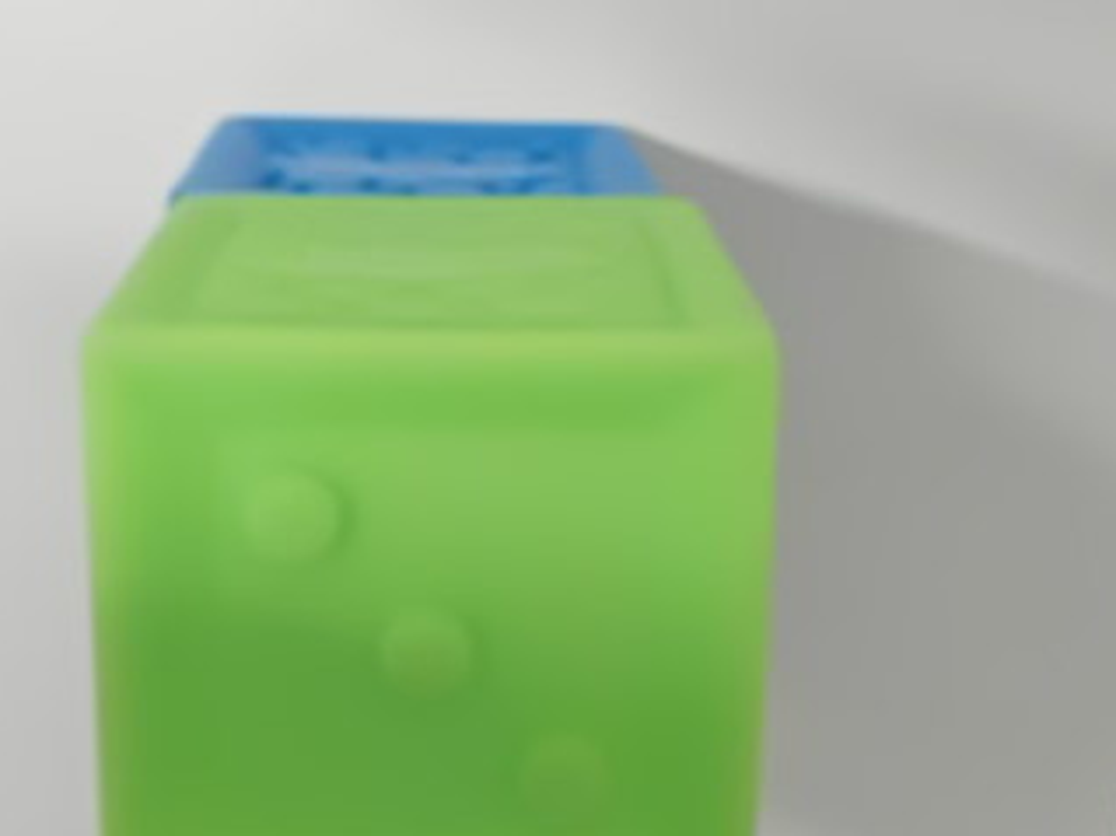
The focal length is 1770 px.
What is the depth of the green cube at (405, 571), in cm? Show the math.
True size ≈ 5.2 cm
Endpoints: (96, 571), (767, 571)
Size in pixels = 767 - 96 = 671 px
Depth = focal length · true size / size in pixels = 1770 · 5.2 / 671 = 13.7 cm
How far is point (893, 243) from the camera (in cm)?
23.5
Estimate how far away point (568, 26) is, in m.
0.227
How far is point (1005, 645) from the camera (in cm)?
25.1
